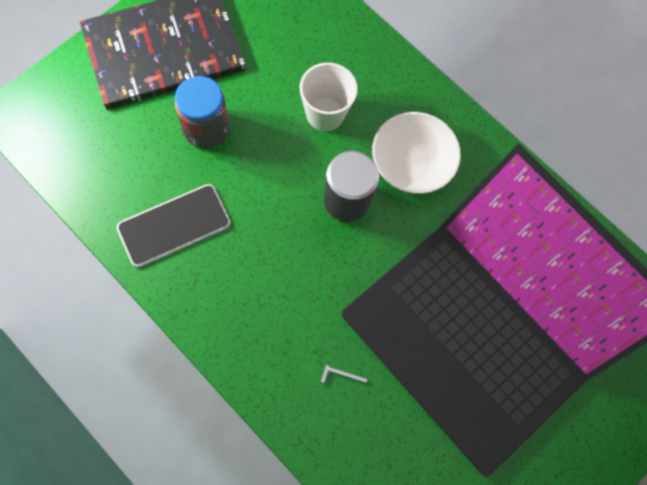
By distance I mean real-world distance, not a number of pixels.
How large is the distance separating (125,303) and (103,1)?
0.941m

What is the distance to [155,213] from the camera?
3.592 feet

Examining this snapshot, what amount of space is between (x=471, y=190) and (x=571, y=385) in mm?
328

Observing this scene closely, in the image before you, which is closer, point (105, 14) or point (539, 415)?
point (539, 415)

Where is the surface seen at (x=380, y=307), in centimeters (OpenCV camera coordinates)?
(8.4, 9.6, 106.6)

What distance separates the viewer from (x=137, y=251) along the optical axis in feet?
3.530

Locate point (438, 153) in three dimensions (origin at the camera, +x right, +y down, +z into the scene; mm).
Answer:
(182, -142, 1149)

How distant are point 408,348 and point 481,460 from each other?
0.601 feet

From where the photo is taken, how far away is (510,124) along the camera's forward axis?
2106mm

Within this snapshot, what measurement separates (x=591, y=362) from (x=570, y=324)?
0.201ft

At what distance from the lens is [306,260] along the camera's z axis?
109.4 centimetres

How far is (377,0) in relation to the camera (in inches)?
86.95

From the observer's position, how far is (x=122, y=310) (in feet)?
6.183

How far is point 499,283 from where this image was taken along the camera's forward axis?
107.8 cm

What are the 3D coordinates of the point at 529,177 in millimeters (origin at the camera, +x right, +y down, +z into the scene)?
(280, -89, 986)

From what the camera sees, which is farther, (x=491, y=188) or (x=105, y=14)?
(x=105, y=14)

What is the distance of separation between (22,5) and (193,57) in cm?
126.5

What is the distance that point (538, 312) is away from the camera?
105.6 cm

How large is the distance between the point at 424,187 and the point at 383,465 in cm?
42.0

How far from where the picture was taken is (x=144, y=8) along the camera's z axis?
1.187m
